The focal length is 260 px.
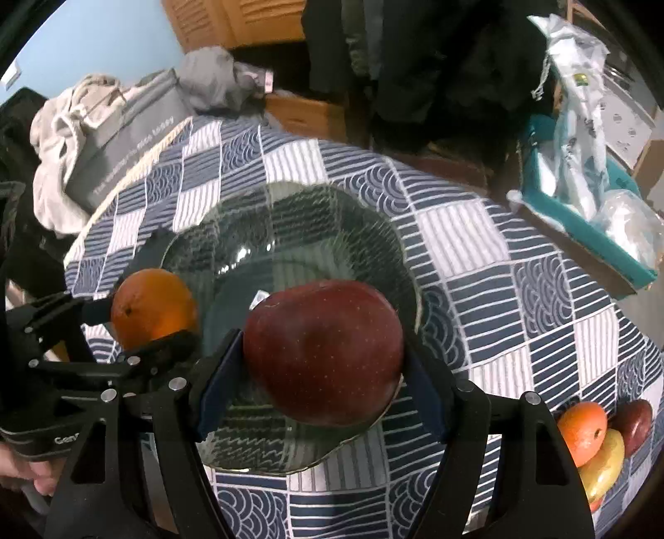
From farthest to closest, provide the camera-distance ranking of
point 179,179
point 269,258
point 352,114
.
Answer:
point 352,114, point 179,179, point 269,258

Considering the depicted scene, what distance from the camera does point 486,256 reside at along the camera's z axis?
0.191m

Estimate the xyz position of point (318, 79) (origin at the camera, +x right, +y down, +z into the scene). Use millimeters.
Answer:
(-6, -408, 443)

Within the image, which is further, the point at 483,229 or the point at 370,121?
the point at 370,121

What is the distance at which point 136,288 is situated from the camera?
0.422 ft

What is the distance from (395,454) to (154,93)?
2.136ft

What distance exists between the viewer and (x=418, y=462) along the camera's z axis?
134 millimetres

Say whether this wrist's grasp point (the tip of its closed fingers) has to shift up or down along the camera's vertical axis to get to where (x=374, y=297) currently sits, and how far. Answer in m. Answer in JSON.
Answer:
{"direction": "up", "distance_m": 0.025}

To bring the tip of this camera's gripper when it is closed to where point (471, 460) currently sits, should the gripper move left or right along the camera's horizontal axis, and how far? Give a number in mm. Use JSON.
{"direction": "right", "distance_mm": 36}

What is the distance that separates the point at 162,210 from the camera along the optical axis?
32.8cm

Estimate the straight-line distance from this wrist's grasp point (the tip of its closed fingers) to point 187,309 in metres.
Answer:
0.088

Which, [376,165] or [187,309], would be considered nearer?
[187,309]

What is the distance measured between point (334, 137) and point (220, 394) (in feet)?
2.524

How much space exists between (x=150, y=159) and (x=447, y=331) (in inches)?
21.03

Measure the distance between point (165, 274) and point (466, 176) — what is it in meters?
0.642

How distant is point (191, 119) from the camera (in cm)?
40.2

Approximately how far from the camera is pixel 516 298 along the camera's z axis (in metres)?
0.174

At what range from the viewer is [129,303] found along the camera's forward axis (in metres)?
0.123

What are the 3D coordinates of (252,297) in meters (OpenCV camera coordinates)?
(-0.066, 0.028, 0.238)

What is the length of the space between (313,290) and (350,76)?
19.93 inches

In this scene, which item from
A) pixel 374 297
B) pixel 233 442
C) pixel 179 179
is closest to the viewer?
pixel 374 297

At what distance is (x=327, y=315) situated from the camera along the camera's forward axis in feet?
0.298

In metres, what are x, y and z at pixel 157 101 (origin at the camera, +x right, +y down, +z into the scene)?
(-0.334, -0.342, 0.359)

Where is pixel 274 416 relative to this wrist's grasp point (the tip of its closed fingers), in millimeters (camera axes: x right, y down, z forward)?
(-39, 82, 48)

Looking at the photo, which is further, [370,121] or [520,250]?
[370,121]

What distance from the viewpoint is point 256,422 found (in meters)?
0.176

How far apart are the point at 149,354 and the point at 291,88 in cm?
90.3
